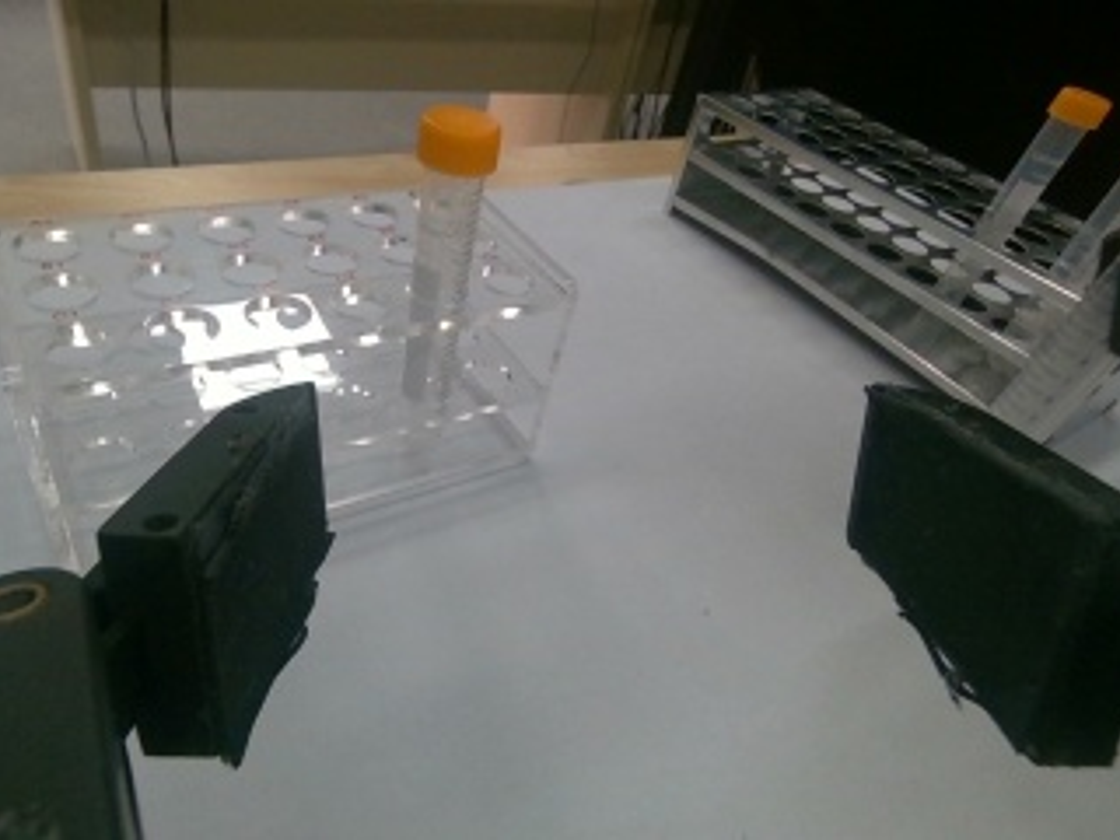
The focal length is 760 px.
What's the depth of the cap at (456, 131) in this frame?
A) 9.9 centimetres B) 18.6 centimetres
B
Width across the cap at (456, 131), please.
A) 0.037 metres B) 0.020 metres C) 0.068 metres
B
